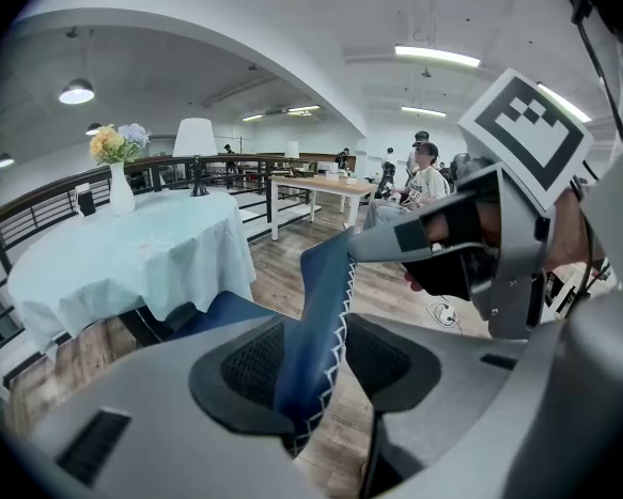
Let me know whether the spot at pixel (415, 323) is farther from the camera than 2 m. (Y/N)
N
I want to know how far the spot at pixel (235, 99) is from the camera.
roughly 3.72 m
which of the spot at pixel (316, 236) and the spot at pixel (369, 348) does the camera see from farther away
the spot at pixel (316, 236)
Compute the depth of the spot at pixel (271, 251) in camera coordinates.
roughly 1.71 m
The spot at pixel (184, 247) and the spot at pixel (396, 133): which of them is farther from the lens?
the spot at pixel (396, 133)
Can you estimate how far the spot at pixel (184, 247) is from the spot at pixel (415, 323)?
roughly 1.35 m
